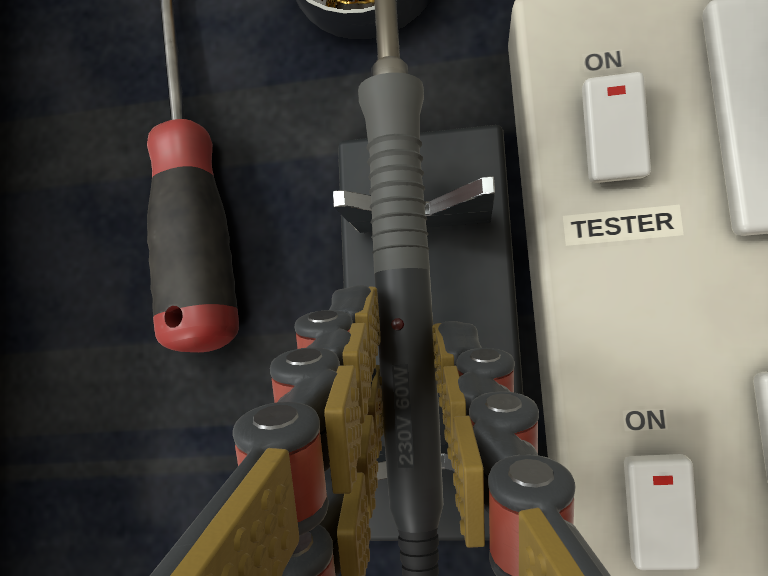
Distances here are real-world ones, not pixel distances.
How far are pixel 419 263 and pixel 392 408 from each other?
0.045 metres

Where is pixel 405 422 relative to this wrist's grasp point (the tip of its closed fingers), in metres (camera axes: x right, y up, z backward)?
(0.000, -0.014, -0.007)

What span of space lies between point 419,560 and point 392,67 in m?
0.152

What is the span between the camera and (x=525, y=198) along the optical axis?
23.8 centimetres

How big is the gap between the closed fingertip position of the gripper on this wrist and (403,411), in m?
0.013

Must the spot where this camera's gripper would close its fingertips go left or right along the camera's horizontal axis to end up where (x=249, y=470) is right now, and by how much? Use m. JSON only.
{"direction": "left", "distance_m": 0.027}

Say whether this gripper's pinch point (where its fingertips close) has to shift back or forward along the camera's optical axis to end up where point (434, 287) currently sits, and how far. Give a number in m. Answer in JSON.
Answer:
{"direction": "forward", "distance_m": 0.077}

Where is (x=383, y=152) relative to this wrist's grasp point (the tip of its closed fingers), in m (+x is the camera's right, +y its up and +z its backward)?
(-0.007, 0.068, -0.017)

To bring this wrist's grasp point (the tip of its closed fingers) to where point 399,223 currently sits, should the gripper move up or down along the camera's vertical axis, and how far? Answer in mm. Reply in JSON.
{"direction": "up", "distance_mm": 45}

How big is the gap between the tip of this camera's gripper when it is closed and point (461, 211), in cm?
8.0

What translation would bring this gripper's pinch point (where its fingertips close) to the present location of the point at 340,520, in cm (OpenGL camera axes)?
(-1.5, -2.0, 5.1)

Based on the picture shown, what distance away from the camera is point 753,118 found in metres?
0.198

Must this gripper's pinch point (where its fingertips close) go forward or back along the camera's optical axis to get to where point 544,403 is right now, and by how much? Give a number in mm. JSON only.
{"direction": "forward", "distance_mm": 65}

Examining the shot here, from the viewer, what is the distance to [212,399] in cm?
26.3

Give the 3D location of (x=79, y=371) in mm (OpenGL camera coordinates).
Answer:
(-142, -39, -274)

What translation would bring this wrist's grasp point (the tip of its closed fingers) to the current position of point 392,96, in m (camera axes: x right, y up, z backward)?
(-0.004, 0.086, -0.018)

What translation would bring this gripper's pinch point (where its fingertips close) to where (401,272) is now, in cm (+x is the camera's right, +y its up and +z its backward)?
(-0.1, 3.0, -1.2)

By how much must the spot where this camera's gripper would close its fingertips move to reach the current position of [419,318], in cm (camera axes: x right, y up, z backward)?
(0.4, 1.6, -1.1)

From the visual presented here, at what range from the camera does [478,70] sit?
10.28 inches
